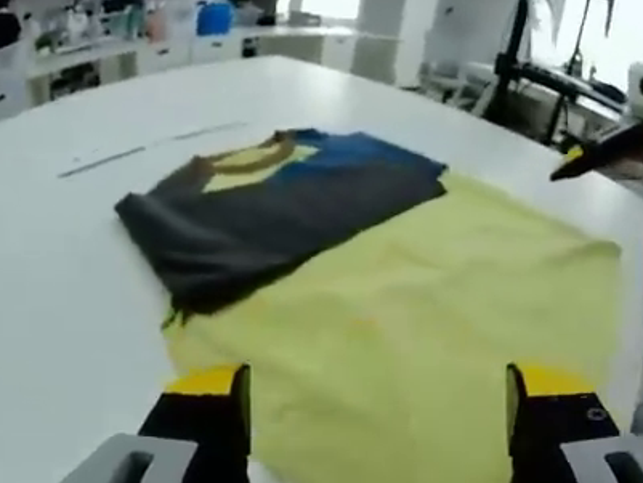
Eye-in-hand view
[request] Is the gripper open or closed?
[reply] The gripper is open, with its two fingers wide apart.
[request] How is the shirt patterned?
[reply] It has large plain blocks of color, with dark grey and blue at the top and yellow-green below.
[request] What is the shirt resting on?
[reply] The shirt is lying on a white table.
[request] camera to pixel (295, 276) longer than camera to pixel (539, 403)? (yes/no)
[reply] Yes
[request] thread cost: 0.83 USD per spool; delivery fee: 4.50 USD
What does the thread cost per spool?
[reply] 0.83 USD
